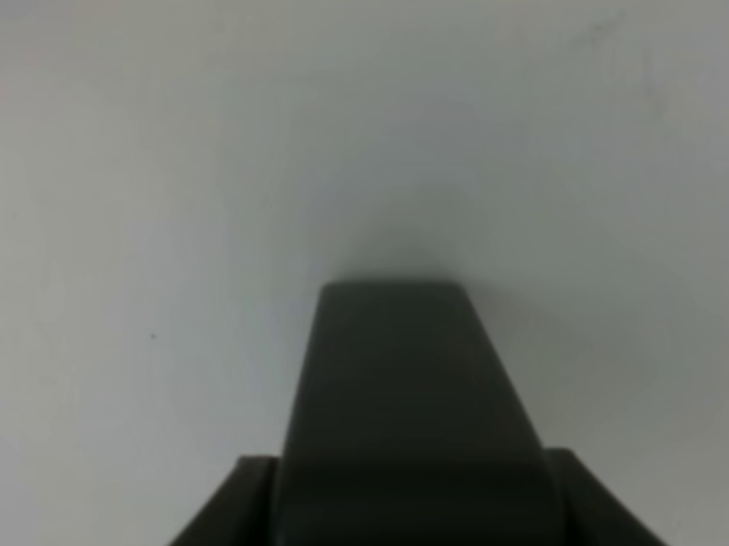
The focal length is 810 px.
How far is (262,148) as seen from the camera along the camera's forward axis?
18.5 centimetres

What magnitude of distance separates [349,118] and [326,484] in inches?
4.28

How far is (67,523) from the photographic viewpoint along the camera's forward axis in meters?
0.202

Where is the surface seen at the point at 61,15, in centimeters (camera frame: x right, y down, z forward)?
(-6.6, -5.6, 17.9)

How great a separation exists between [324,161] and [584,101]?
6.1cm

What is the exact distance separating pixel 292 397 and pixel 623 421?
0.082m

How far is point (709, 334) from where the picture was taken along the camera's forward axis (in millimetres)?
196

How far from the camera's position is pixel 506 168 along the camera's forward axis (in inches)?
7.35

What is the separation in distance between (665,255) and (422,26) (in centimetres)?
7.8

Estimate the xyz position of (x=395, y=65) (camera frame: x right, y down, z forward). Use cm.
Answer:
(0.7, -4.6, 18.2)

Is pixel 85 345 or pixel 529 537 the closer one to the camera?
pixel 529 537

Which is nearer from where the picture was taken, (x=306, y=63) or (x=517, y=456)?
(x=517, y=456)

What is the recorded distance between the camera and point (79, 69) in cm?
18.1

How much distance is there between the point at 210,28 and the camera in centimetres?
18.0

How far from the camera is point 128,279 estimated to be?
19.0cm

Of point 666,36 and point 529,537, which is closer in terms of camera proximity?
point 529,537

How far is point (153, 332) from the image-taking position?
0.193 metres

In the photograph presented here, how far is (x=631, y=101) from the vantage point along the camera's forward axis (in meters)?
0.184

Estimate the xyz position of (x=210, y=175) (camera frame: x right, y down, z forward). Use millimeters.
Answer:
(-35, -22, 186)

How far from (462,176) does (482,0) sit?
0.038 meters

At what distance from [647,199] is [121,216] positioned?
0.122m
